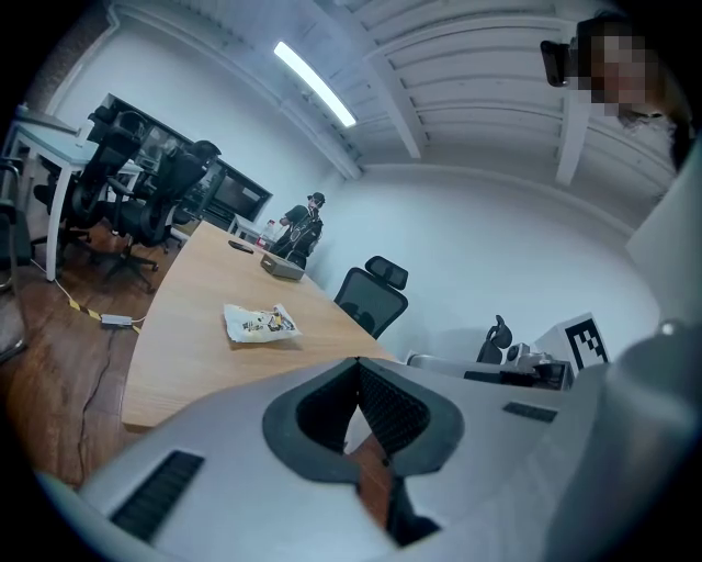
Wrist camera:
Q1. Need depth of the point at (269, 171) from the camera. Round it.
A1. 239 centimetres

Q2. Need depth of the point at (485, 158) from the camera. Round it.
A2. 128 centimetres

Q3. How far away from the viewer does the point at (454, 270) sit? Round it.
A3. 137 centimetres

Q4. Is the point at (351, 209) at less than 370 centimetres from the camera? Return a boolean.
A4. True

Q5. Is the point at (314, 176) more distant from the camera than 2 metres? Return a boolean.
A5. True

